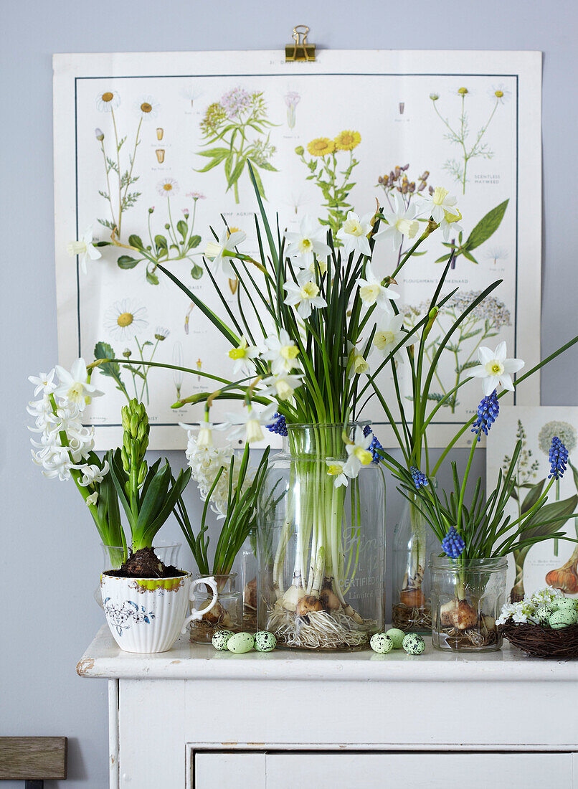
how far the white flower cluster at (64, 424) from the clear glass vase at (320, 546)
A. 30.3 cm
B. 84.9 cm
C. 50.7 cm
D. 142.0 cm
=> A.
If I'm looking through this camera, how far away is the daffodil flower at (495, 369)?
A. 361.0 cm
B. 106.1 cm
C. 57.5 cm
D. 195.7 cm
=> B.
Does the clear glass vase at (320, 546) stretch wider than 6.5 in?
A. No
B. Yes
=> A.
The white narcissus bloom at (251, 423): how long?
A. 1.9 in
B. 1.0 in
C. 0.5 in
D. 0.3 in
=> A.
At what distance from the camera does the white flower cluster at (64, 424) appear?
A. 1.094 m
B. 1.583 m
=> A.
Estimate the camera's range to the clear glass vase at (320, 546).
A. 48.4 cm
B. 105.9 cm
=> B.
